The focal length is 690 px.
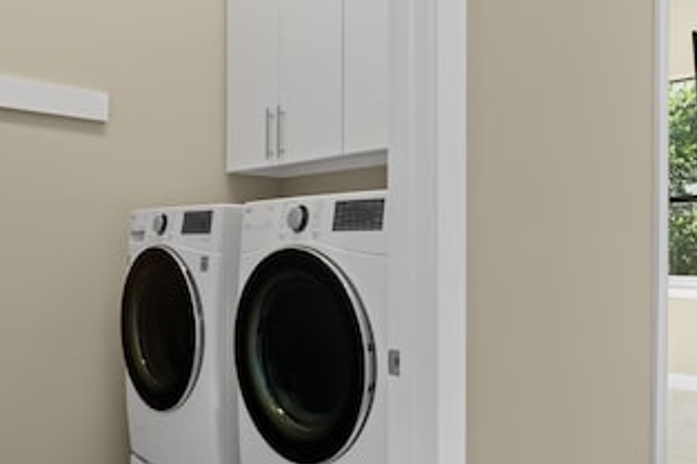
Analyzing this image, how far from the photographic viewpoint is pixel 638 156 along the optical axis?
6.39 ft

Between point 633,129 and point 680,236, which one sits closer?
point 633,129

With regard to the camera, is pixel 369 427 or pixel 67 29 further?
pixel 67 29

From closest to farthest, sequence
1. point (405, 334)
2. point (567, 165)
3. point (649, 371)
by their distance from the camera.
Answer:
point (405, 334) → point (567, 165) → point (649, 371)

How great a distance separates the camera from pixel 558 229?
163 cm

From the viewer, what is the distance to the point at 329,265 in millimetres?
1591

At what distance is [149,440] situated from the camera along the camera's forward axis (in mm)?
2333

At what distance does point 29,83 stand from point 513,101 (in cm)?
171

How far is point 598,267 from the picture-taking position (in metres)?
1.77

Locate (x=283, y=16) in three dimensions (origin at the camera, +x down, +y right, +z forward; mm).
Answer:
(-812, -239, 2645)

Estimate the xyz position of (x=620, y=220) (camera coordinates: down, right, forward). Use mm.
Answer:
(-30, 761, 1864)

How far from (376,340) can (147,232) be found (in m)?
1.16

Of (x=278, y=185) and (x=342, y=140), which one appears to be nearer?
(x=342, y=140)

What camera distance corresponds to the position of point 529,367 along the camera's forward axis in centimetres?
154

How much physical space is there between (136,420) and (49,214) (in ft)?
2.55

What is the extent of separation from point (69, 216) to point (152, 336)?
562 mm

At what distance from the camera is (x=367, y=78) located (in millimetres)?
2294

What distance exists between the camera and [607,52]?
182cm

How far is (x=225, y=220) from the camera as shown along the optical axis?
205 centimetres

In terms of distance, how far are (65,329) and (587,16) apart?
6.60 ft

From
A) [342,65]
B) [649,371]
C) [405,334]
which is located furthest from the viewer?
[342,65]

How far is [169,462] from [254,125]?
1.30 meters

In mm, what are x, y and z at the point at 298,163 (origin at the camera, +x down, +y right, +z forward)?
(-256, -180, 2609)
